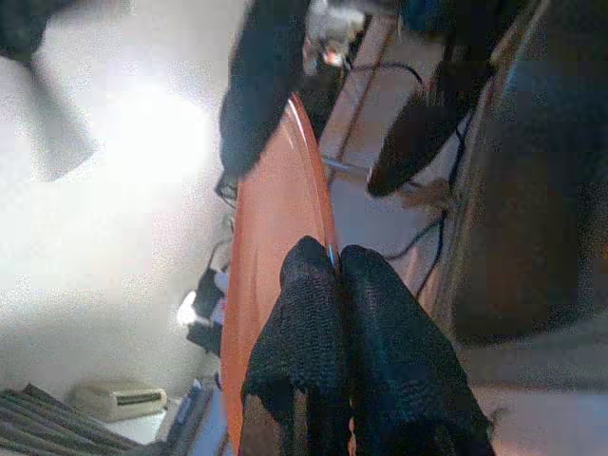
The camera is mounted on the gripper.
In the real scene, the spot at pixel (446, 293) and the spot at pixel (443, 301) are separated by 11 mm, point to point.
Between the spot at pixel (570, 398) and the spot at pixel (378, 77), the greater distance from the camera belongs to the spot at pixel (378, 77).
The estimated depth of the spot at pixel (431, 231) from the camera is 602 mm.
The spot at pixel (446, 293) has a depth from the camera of 488 mm.
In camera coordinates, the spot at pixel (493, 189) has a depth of 532 mm.
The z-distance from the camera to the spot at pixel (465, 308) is 458 mm.
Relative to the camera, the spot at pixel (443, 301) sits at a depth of 489 mm.
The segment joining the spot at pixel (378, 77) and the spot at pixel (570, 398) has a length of 663 mm.
